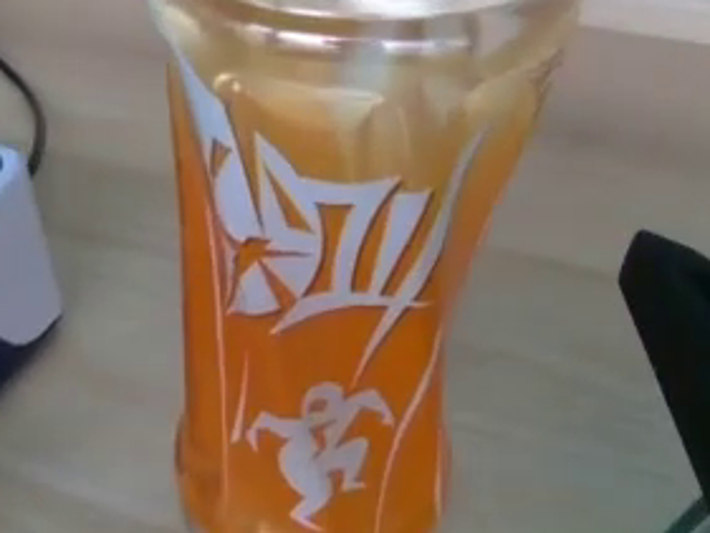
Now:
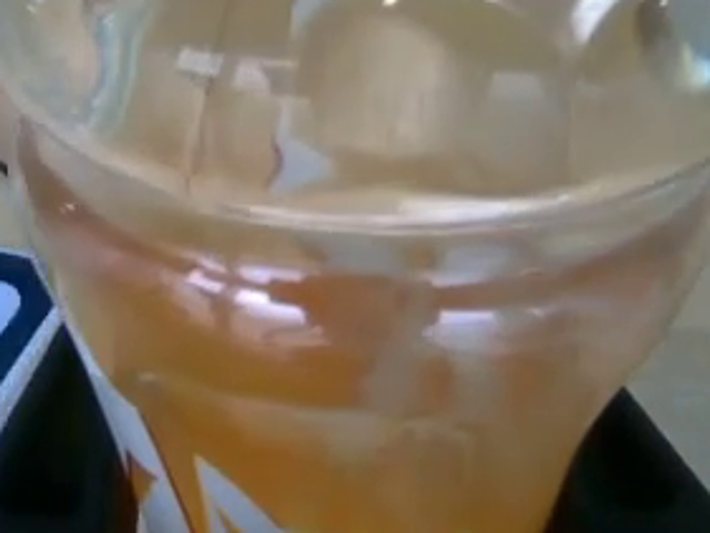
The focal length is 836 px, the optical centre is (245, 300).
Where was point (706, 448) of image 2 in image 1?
hidden
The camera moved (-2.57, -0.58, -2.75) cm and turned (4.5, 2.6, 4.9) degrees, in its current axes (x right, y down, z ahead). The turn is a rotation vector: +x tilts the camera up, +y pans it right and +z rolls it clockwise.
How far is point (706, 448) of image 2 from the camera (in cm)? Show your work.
Same point in image 1: hidden, so can't triangulate
Depth: about 29.0 cm
